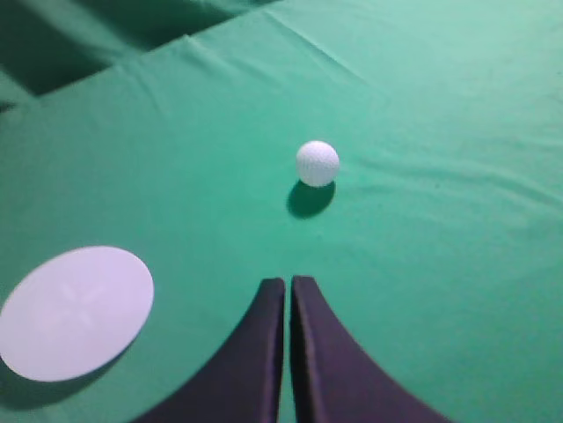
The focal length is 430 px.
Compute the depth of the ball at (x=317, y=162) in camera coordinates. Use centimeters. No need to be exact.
About 37cm.

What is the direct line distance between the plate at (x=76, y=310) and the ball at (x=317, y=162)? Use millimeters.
Roughly 227mm in a straight line.

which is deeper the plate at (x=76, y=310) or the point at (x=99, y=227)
The point at (x=99, y=227) is deeper.

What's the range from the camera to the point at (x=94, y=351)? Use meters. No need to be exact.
Estimated at 0.32m.

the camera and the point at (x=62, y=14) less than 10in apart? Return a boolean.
false

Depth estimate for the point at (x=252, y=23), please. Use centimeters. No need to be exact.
I'd say 67cm.

